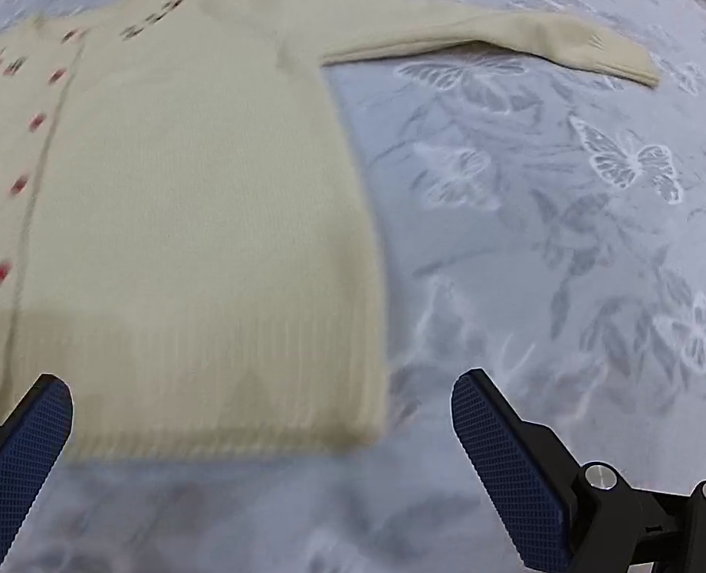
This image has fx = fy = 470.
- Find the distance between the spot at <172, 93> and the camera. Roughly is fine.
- Around 35 centimeters.
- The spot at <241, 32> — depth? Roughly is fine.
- About 42 centimeters.
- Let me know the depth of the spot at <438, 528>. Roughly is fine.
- The camera is 21 centimeters from the spot at <438, 528>.
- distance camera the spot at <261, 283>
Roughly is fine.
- It's roughly 27 centimeters from the lens.
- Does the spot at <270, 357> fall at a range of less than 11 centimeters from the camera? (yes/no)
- No.
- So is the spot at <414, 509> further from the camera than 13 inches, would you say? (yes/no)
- No.
